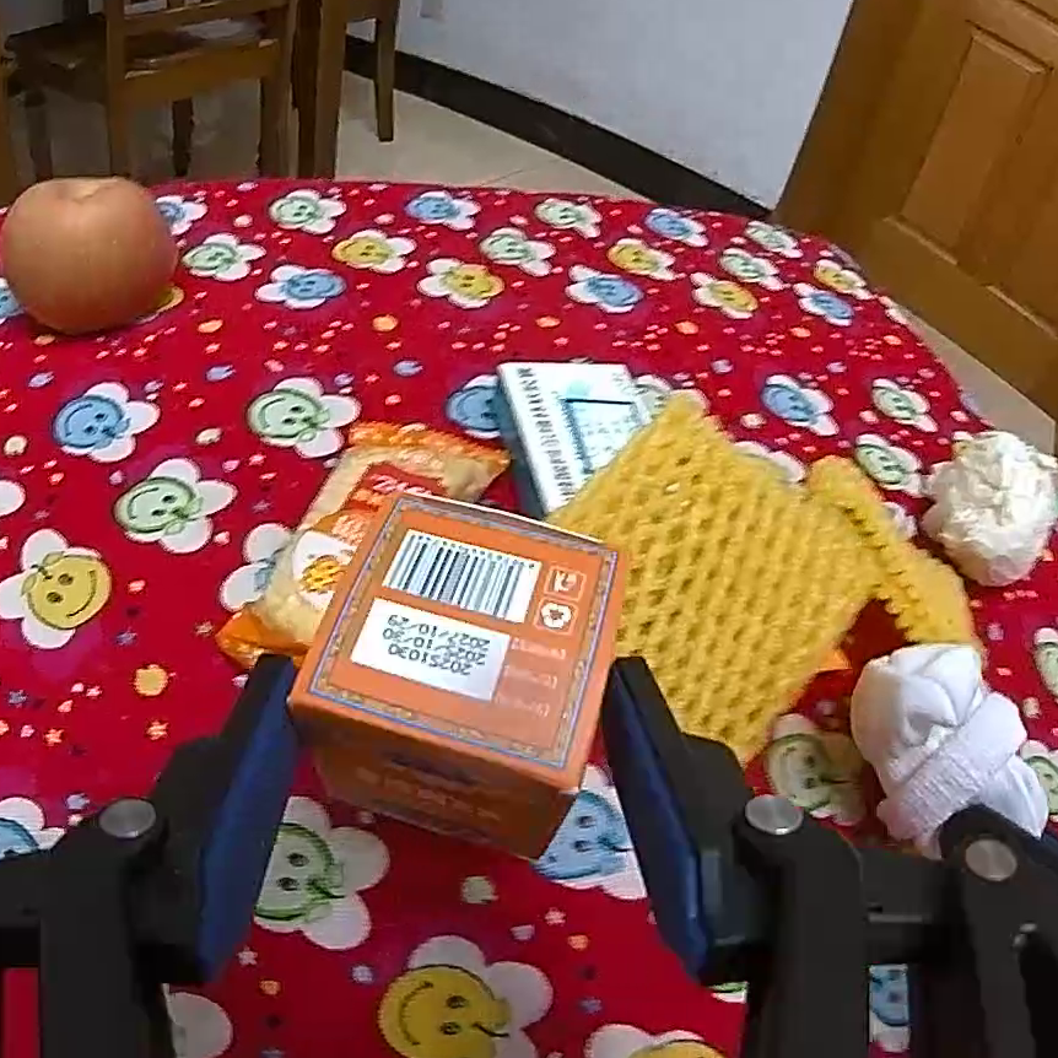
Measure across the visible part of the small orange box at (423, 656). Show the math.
Real size ≈ 4.2 cm
Opposite edges: (319, 626), (598, 708)
Size in the image = √((598 - 319)² + (708 - 626)²) = 291 px
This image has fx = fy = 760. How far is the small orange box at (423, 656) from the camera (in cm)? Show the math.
Distance = focal length × real size / size in the image = 760 × 4.2 / 291 = 11.0 cm
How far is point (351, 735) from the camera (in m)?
0.104
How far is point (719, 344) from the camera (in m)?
0.343
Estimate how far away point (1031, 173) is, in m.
1.262
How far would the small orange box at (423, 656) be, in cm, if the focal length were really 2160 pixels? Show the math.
Distance = focal length × real size / size in the image = 2160 × 4.2 / 291 = 31.2 cm
